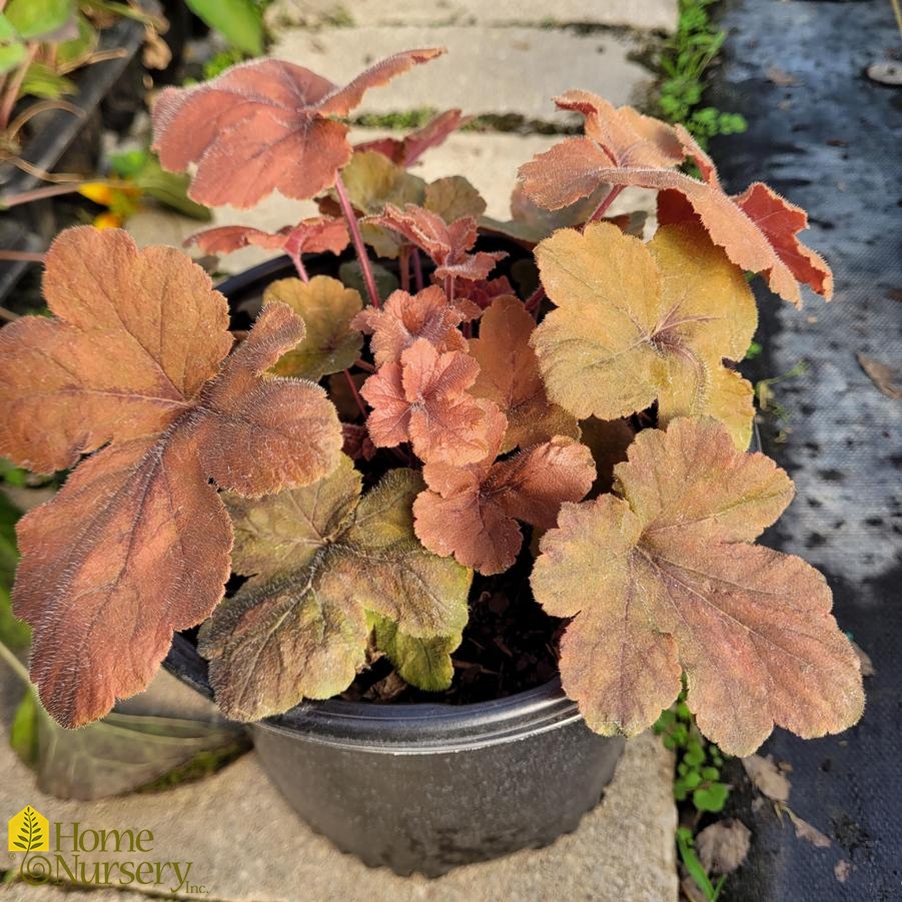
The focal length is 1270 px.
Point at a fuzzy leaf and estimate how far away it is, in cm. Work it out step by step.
Pixel: (694, 599)
Edges: (610, 497), (805, 737)
Span in pixels = √((805 - 610)² + (737 - 497)²) = 309 px
Actual span ≈ 9.1 cm
Distance = focal length × actual span / span in pixels = 1270 × 9.1 / 309 = 37.4 cm
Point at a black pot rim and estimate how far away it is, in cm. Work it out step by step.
Pixel: (401, 718)
Edges: (164, 664), (579, 718)
Span in pixels = √((579 - 164)² + (718 - 664)²) = 418 px
Actual span ≈ 12.9 cm
Distance = focal length × actual span / span in pixels = 1270 × 12.9 / 418 = 39.2 cm
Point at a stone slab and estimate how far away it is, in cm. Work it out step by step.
Pixel: (478, 68)
Edges: (270, 53), (652, 77)
Span in pixels = √((652 - 270)² + (77 - 53)²) = 383 px
Actual span ≈ 26.3 cm
Distance = focal length × actual span / span in pixels = 1270 × 26.3 / 383 = 87.2 cm
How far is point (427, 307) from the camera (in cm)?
39.8
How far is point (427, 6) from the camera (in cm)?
93.4
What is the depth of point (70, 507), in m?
0.36
